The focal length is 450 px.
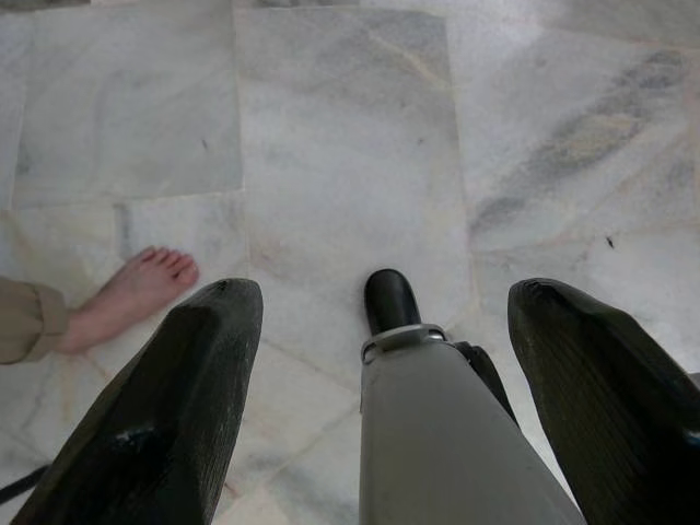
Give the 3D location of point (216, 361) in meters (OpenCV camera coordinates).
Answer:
(-0.021, 0.016, 0.068)

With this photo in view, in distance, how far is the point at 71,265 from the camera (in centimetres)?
69.3

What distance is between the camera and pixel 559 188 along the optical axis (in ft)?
2.102

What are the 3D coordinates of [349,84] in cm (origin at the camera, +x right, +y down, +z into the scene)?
(-0.3, -26.6, 67.3)

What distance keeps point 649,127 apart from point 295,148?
521mm

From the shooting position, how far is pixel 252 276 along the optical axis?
66.5cm

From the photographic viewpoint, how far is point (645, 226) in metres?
0.631

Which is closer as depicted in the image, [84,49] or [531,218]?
[531,218]

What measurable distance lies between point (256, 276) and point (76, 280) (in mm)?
290

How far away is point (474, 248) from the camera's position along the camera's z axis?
2.104 ft

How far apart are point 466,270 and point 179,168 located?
1.517 ft

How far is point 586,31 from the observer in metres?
0.658

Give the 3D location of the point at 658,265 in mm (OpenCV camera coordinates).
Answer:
(439, 8, 626)

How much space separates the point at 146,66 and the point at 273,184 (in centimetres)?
29.1

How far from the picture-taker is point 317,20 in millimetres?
685

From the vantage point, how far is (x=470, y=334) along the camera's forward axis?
2.078 feet

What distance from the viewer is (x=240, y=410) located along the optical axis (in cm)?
8.8

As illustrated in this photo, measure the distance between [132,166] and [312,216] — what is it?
0.299 meters

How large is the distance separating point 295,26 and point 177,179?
30.1 cm

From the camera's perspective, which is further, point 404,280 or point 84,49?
point 84,49
